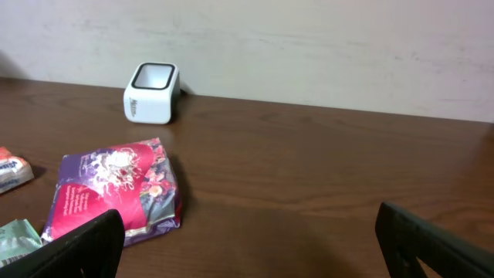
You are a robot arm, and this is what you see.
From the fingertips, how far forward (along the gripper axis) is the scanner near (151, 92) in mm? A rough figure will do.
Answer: 381 mm
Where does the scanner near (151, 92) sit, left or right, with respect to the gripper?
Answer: left
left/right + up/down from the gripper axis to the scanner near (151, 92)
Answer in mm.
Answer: 174 mm to the left and 44 mm down
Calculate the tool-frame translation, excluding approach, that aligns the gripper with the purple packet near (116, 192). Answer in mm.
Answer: 127 mm to the left and 79 mm down
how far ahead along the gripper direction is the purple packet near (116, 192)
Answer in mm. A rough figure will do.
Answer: 128 mm
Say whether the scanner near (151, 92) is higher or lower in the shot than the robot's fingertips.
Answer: higher
